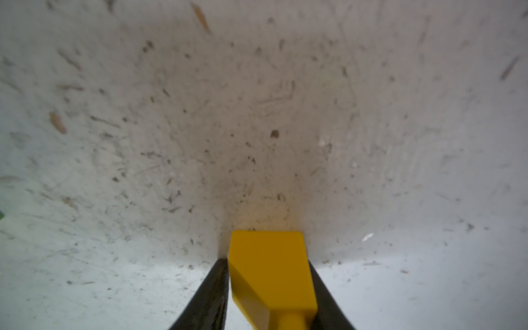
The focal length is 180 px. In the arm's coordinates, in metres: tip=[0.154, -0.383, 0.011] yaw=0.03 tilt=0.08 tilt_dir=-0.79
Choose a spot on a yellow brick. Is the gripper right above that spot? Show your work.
Yellow brick: at (272, 275)
Spot straight below the gripper: (263, 267)
Offset right in the image ~ 0.003 m
Offset up in the image ~ 0.024 m, ignoring height (the point only appears below the landing spot because of the viewpoint)
Image right, in the arm's axes = (cos(yaw), sin(yaw)) = (cos(0.03), sin(0.03)) = (1.000, 0.030)
Image up, in the arm's axes = (-sin(yaw), cos(yaw)) = (-0.030, 1.000)
Move = offset right * image right + offset up * image up = 0.003 * (1.000, 0.030) + 0.024 * (-0.030, 1.000) = (0.002, 0.024) m
Target = tip + move = (0.154, -0.383) + (0.002, 0.024) = (0.156, -0.359) m
Length of the move = sqrt(0.002**2 + 0.024**2) = 0.024 m
Lined up (within 0.02 m)? 0.024 >= 0.02, so no
